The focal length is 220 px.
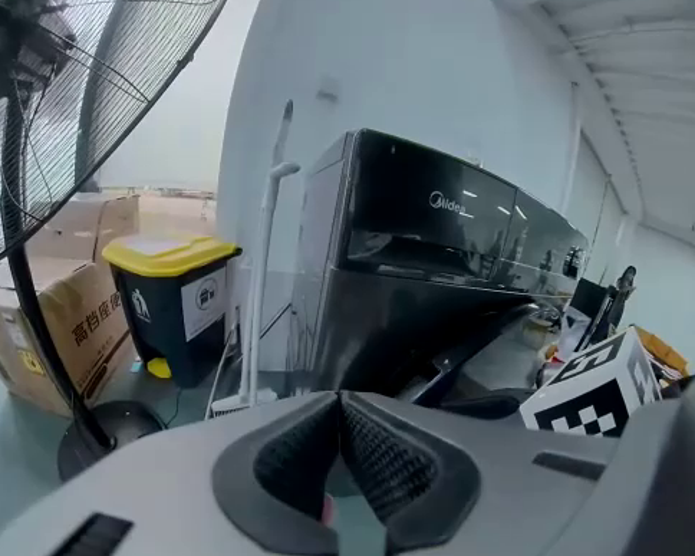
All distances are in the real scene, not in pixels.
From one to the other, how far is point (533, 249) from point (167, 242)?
997mm

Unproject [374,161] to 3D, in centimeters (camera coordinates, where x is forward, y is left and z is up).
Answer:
(18.8, -2.5, 10.8)

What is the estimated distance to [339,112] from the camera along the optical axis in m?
0.798

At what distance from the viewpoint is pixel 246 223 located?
0.856m

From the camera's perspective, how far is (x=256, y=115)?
28.10 inches

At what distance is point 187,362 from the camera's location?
2.271 ft

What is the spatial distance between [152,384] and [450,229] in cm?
118.2

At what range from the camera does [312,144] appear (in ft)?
2.696

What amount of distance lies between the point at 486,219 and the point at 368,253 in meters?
0.150

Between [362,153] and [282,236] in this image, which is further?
[282,236]

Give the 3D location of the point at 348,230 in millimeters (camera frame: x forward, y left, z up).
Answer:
(207, -1, 46)

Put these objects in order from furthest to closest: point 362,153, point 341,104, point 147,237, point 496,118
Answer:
1. point 496,118
2. point 341,104
3. point 147,237
4. point 362,153

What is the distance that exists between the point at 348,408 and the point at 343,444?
0.025m

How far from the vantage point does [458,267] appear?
0.244 metres

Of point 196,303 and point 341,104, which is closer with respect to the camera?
point 196,303

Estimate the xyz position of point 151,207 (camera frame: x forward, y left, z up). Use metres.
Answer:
(0.918, 1.078, 0.401)

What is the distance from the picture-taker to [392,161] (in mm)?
191

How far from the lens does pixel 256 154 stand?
30.40 inches

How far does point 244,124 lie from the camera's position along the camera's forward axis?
2.330 ft

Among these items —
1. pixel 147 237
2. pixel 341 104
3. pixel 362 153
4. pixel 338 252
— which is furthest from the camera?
pixel 341 104

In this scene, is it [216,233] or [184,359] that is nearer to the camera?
[184,359]

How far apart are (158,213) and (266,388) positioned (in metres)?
1.101

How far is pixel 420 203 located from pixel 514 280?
20.0 cm
